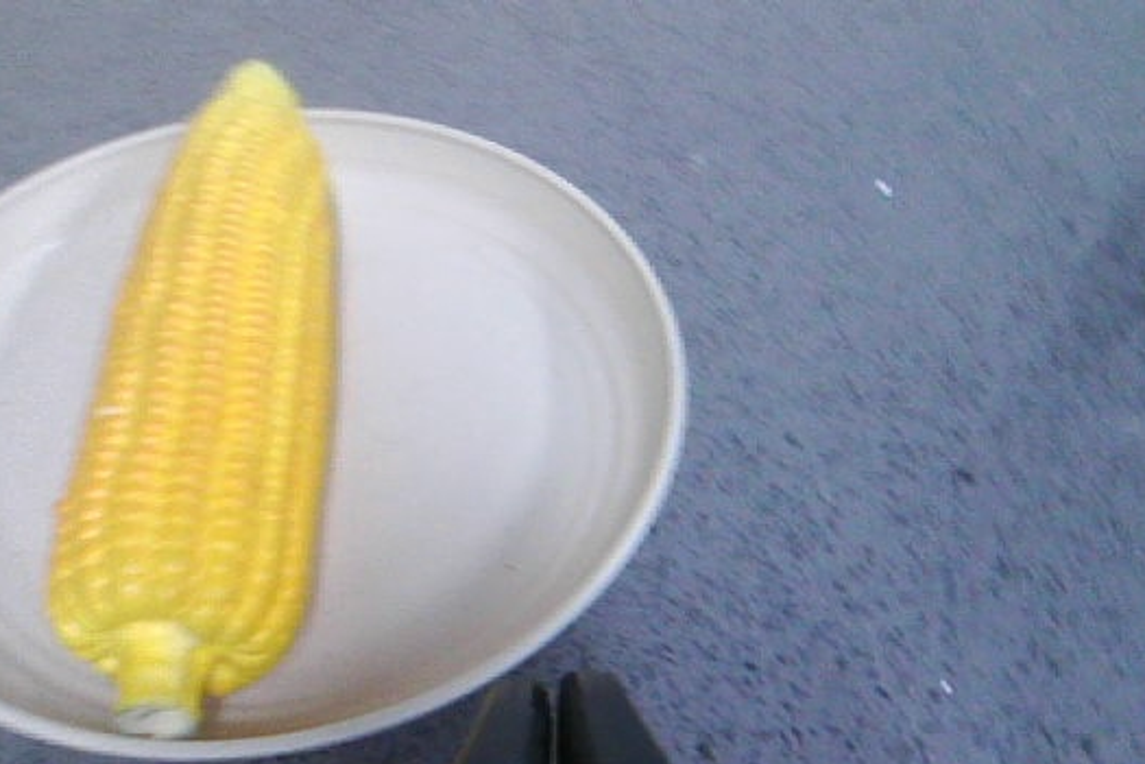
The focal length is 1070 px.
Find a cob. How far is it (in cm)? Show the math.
Pixel: (188, 511)
Opposite edges: (98, 384), (329, 415)
Span in pixels = √((329 - 98)² + (415 - 384)²) = 233 px
Real span ≈ 4.7 cm
Depth = focal length · real span / span in pixels = 1070 · 4.7 / 233 = 21.6 cm
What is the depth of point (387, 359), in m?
0.272
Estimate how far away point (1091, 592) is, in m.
0.237
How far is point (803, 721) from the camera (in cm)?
21.8
